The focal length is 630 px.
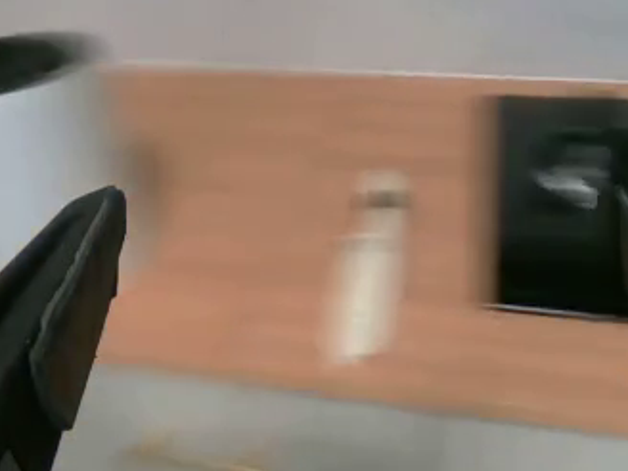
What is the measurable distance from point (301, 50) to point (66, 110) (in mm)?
558

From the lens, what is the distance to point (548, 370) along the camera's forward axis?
1.549ft

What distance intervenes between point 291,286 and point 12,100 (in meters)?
0.265

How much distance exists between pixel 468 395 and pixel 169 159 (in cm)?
45.0

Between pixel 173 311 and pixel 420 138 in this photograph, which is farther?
pixel 420 138

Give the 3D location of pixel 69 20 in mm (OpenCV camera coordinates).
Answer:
(-403, -357, 1027)

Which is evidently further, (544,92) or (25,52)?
(544,92)

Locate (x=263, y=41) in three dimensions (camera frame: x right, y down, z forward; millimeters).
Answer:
(-78, -302, 964)

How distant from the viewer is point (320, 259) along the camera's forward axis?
58.3cm

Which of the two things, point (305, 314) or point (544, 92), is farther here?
point (544, 92)

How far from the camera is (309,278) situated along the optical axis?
564 mm

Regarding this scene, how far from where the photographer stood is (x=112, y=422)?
597 millimetres

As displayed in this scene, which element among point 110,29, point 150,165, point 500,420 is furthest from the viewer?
point 110,29

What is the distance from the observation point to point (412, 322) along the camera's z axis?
515mm

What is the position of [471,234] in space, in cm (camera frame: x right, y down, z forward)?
(15.2, -0.1, 60.1)

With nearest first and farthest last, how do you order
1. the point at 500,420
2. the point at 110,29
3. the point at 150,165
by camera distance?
the point at 500,420
the point at 150,165
the point at 110,29

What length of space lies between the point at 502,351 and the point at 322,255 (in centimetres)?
18.5

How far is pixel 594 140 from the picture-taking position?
70.9cm

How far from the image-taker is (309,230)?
2.031ft

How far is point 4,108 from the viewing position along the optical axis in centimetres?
43.2

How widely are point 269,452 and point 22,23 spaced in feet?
2.839

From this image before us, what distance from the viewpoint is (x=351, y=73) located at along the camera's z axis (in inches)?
36.51

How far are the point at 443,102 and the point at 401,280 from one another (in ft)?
1.215
